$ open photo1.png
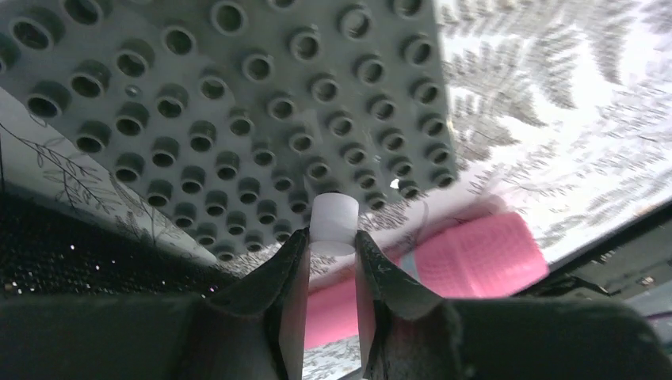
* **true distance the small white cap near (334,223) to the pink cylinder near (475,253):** 0.083 m
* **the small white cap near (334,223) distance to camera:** 0.137 m
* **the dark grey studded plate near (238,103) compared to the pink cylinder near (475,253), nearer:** the dark grey studded plate
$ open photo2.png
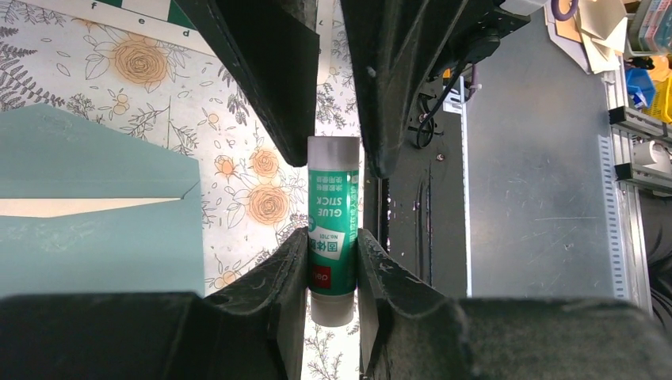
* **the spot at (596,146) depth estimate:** 0.614 m
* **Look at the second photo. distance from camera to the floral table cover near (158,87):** 0.308 m
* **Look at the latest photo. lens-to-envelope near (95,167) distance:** 0.278 m
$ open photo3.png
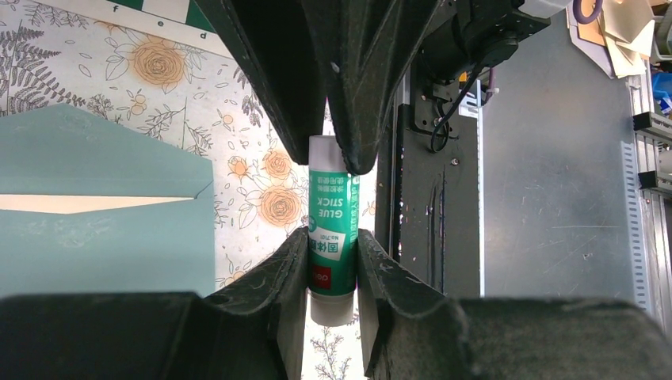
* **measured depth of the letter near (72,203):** 0.269 m
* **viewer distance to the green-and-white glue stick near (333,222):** 0.125 m
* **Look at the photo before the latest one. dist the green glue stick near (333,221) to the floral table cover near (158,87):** 0.267 m
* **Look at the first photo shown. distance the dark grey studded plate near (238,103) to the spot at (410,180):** 0.082 m
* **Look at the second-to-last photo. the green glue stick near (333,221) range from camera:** 0.125 m
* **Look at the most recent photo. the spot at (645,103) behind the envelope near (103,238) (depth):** 0.380 m
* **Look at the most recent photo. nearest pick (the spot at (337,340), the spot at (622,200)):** the spot at (337,340)
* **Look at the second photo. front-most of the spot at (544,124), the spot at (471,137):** the spot at (471,137)
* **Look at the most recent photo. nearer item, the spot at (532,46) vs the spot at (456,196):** the spot at (456,196)
